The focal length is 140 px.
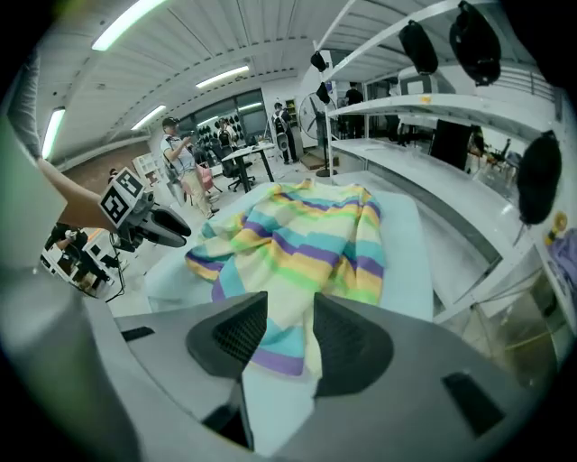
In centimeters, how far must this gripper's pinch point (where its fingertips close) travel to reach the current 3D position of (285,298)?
9.2

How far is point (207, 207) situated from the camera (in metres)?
1.85

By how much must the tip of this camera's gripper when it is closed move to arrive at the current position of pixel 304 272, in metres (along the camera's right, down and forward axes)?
(0.030, 0.017, 0.100)

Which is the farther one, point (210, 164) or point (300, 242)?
point (210, 164)

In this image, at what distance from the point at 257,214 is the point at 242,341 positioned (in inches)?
11.42

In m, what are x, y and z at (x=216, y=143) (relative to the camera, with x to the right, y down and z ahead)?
(-1.391, -1.592, 2.182)

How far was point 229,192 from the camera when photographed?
272.0 centimetres

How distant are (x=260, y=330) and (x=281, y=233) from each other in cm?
22.6

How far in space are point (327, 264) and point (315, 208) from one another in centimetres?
21.2

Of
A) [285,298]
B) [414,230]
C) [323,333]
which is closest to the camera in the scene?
[323,333]

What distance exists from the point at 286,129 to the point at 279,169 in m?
1.27

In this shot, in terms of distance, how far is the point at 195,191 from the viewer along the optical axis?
5.531 feet

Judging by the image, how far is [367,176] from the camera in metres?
1.66

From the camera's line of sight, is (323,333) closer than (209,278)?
Yes

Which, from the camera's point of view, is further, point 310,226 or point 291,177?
point 291,177

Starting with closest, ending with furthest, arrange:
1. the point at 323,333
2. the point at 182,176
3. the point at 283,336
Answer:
the point at 323,333
the point at 283,336
the point at 182,176

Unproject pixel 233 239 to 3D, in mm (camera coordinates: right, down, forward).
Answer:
(-136, 29, 312)

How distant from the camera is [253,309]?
8.7cm

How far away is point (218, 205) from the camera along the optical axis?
2.34m

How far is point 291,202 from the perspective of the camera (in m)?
0.39

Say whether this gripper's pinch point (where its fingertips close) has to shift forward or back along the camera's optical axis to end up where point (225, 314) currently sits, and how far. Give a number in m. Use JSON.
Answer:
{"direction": "back", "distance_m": 0.041}

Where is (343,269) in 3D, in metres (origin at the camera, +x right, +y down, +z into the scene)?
(0.082, 0.065, 0.197)

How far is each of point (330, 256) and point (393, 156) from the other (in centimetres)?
108.2

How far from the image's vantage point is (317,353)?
5.01 inches

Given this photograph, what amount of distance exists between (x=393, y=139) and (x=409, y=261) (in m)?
2.84

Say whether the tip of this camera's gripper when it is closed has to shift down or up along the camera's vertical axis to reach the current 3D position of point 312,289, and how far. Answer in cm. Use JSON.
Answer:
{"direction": "down", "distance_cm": 3.3}

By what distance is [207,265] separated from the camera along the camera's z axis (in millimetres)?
278
